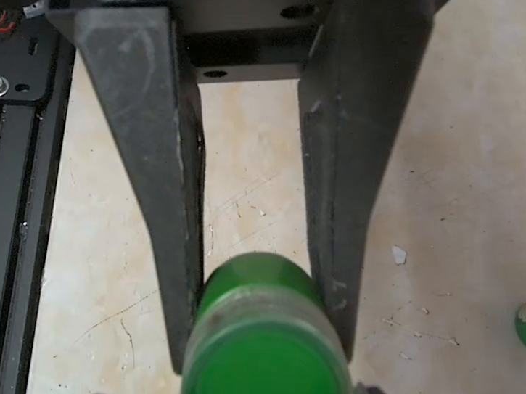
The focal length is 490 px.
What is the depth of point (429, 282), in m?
0.365
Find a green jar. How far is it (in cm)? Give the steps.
Location: (265, 384)
Endpoints: (183, 370), (347, 370)
Size in the image = 347 - 183 = 164 px
Real size ≈ 3.1 cm
Depth = focal length · real size / size in the image = 490 · 3.1 / 164 = 9.3 cm
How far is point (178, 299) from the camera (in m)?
0.108
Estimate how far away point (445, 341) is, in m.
0.351
